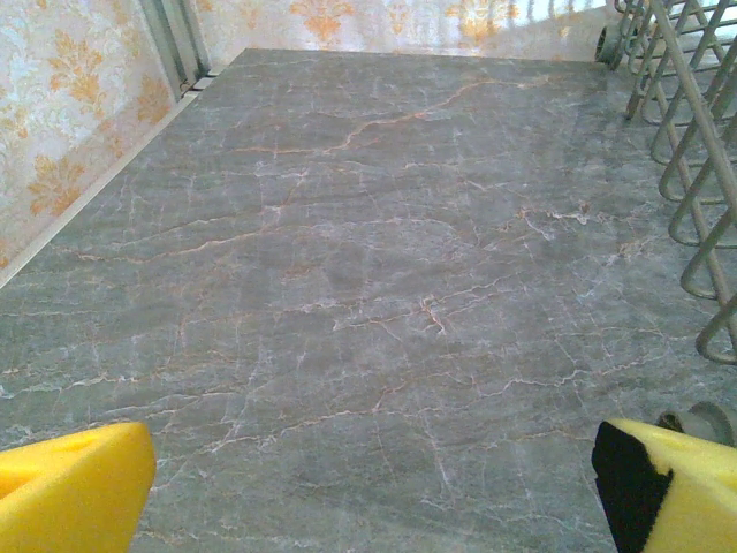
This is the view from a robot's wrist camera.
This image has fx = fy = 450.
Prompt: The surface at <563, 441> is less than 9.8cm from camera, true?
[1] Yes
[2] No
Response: 2

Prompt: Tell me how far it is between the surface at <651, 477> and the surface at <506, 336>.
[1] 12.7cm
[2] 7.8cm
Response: 1

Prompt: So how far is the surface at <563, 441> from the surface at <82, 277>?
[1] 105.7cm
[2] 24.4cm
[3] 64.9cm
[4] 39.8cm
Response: 2

